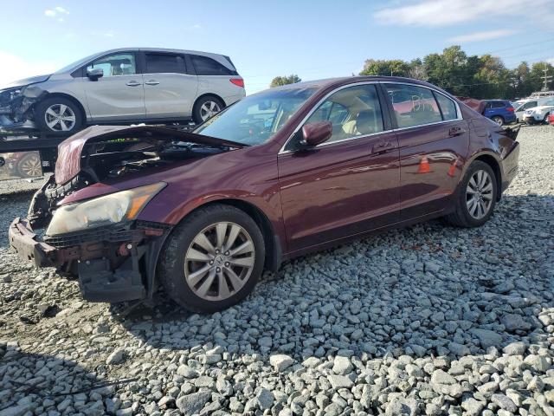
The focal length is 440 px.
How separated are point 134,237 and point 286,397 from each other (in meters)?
1.40

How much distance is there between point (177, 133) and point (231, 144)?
1.45ft

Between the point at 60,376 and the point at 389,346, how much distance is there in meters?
1.99

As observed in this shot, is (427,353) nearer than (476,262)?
Yes

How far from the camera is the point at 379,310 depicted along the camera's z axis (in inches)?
123

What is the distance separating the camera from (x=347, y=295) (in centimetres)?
340

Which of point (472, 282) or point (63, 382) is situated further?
point (472, 282)

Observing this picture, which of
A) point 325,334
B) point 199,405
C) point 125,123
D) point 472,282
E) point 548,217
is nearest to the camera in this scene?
point 199,405

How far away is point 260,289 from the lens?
362 centimetres

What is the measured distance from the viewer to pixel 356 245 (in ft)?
14.8

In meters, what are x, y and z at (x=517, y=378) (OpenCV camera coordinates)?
(1.26, 0.90, 2.30)

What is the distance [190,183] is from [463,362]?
2.06 meters

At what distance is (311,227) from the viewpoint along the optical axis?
11.9ft

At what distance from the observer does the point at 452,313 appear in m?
3.04

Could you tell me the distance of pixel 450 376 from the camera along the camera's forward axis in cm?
234

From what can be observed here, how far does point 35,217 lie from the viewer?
364 cm

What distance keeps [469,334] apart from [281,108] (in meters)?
2.38

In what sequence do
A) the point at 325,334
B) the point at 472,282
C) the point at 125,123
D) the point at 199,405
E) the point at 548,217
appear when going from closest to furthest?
1. the point at 199,405
2. the point at 325,334
3. the point at 472,282
4. the point at 548,217
5. the point at 125,123

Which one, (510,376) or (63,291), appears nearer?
(510,376)

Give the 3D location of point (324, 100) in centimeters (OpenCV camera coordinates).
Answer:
(41, -94, 383)

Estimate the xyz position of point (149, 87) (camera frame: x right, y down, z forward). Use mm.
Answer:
(-2444, -2311, 8367)

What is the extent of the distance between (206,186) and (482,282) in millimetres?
2342

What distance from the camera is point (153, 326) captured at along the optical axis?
10.3 ft
